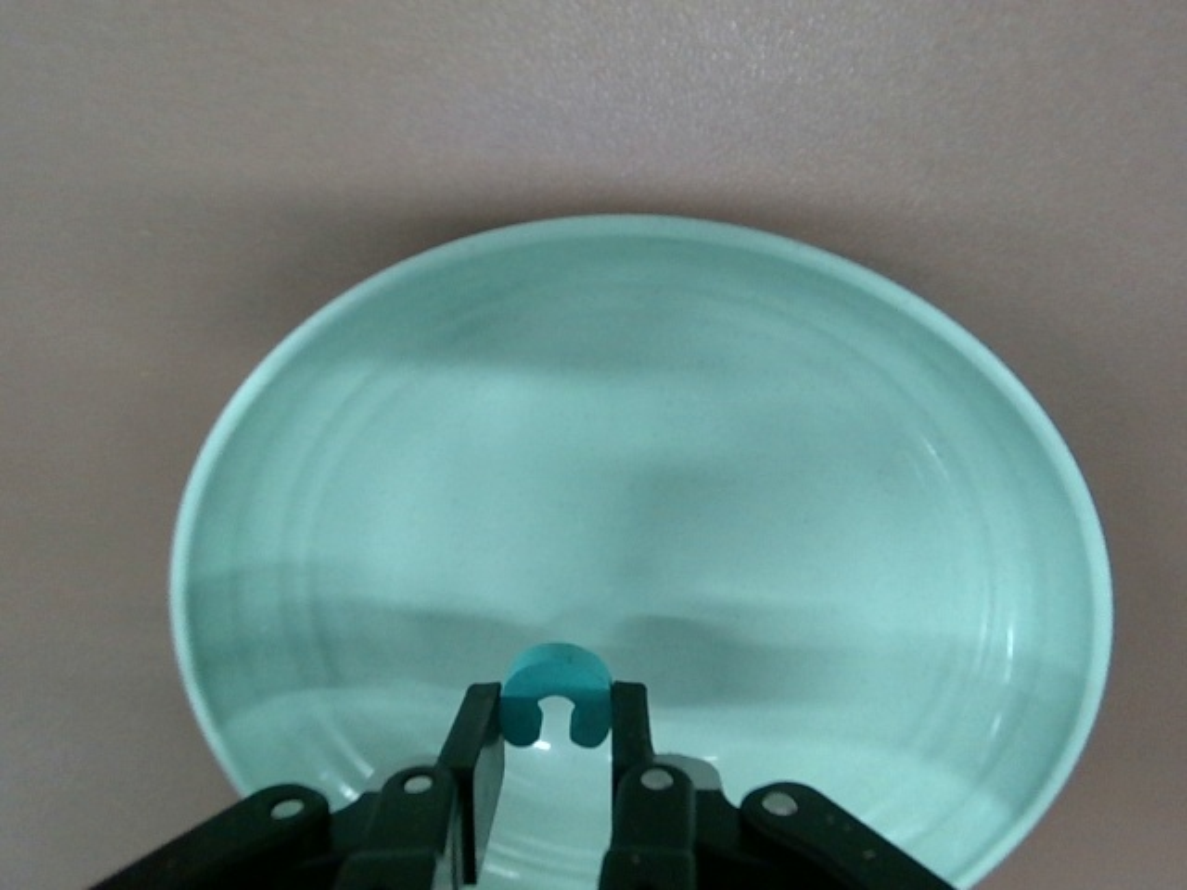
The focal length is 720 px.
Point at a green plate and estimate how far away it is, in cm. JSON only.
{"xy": [371, 464], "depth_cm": 16.0}
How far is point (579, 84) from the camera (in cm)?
13.5
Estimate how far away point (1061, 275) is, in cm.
14.2
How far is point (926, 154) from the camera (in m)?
0.14
